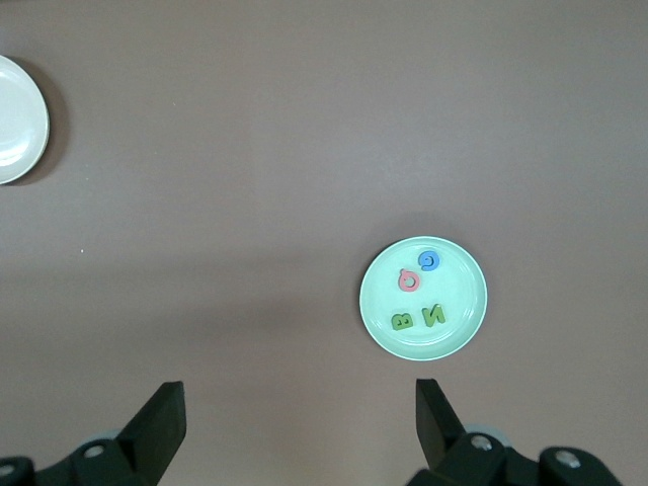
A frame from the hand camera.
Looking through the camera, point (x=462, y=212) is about 0.613 metres away.
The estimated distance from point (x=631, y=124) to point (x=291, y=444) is 0.745 metres.
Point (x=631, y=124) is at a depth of 0.592 metres.
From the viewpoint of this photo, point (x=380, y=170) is 0.608 metres away.
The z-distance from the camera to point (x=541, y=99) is 0.591 metres.
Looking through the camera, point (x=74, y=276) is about 0.635 metres away.
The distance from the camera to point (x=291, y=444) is 0.660 metres.
